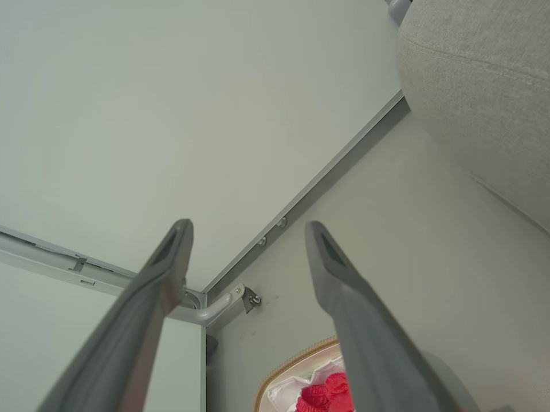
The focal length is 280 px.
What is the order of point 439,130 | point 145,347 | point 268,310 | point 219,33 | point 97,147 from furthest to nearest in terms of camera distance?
point 268,310 > point 97,147 > point 219,33 > point 439,130 > point 145,347

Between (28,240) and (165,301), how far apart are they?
2.951 feet

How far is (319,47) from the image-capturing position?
0.575m

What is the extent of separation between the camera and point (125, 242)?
78.1 cm

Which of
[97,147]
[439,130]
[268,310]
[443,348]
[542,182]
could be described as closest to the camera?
[542,182]

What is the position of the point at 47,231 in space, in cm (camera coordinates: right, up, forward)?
(-62.2, -7.1, 69.2)

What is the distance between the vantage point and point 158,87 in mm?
549

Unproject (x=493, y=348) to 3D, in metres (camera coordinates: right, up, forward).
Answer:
(0.300, -0.197, 0.415)

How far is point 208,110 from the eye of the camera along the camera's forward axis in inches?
23.71

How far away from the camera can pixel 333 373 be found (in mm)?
469

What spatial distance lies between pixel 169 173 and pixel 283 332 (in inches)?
19.40

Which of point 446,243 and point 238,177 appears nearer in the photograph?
point 446,243

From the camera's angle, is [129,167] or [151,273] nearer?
[151,273]

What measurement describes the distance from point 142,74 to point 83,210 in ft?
1.306

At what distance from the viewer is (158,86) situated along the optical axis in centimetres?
54.6

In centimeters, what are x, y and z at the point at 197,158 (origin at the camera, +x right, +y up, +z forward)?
(-18.8, 11.7, 66.5)

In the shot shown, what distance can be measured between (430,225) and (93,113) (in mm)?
709

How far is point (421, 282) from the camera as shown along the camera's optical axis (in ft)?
1.740

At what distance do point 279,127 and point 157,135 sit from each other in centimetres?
28.2

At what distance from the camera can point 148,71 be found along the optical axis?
523 millimetres

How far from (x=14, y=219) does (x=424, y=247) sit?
95.9cm

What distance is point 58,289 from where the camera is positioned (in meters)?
0.637

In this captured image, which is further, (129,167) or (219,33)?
(129,167)
